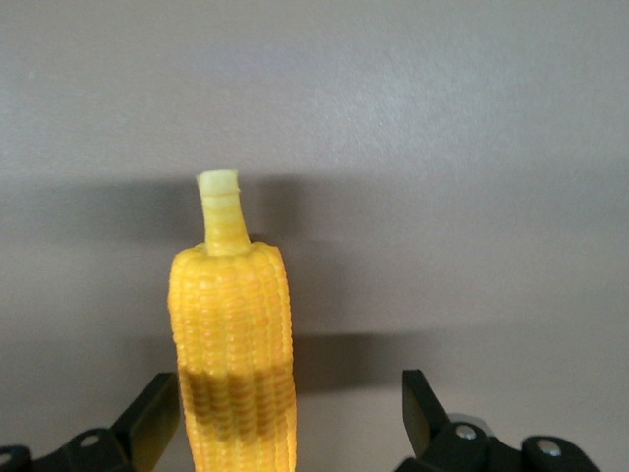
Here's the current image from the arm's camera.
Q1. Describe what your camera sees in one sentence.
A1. A yellow corn cob with a pale stalk end is in front of a plain grey surface with soft shadows, with the black fingers of my gripper at the bottom of the view.

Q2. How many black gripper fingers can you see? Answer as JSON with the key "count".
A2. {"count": 2}

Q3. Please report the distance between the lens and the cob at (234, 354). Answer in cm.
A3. ~14 cm

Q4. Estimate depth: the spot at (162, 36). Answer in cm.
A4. ~16 cm

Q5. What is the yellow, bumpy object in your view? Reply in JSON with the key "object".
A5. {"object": "corn cob"}

